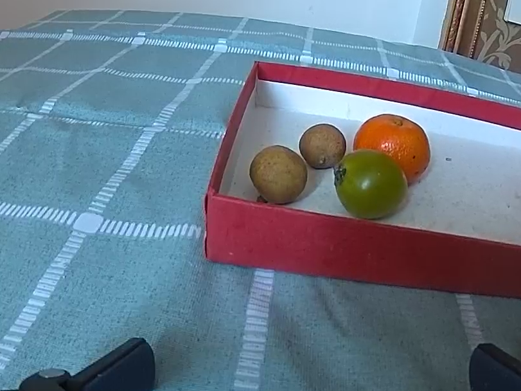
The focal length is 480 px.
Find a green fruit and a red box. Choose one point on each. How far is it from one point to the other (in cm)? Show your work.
Green fruit: pixel (370, 181), depth: about 22.7 cm
Red box: pixel (509, 254), depth: about 19.2 cm
Gap across the image: about 6.5 cm
Depth gap = 22.7 - 19.2 = 3.5 cm
Total distance = sqrt(gap across the image^2 + depth gap^2) = sqrt(6.5^2 + 3.5^2) = 7.4 cm
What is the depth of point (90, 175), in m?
0.245
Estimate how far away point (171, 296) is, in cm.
18.2
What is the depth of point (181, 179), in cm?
25.5
